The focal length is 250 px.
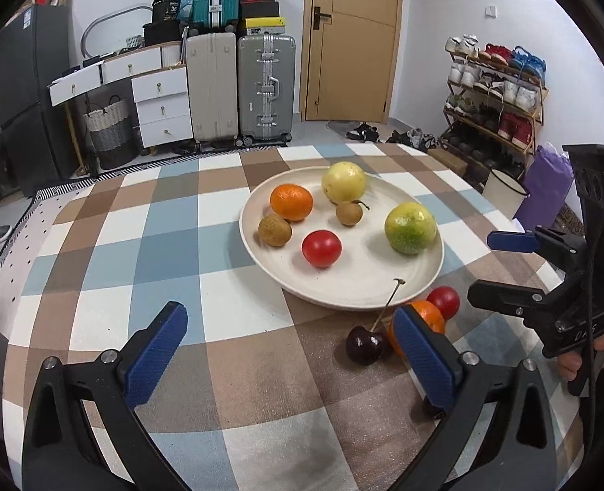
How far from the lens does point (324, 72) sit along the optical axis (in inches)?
76.20

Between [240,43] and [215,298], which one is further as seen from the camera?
[240,43]

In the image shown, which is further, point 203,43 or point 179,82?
point 179,82

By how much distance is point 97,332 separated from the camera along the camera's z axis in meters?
0.16

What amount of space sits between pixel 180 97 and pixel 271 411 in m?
1.76

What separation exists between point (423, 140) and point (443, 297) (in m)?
2.10

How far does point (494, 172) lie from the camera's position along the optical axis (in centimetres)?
110.8

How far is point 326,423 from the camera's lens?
147 mm

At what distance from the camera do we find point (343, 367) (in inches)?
7.14

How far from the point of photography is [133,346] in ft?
0.22

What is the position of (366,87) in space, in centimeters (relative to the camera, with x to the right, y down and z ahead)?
(69.7, -164.1, 214.2)

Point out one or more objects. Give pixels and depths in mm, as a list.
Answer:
- cherry (366,345): 172 mm
- orange (432,316): 172 mm

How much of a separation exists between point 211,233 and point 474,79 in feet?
6.34

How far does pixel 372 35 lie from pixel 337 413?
2.80m

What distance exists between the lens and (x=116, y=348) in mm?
159

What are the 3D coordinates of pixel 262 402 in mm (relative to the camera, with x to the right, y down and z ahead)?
(-28, 117, 155)

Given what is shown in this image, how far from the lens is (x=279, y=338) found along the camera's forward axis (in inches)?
7.73

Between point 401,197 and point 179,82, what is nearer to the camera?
point 401,197
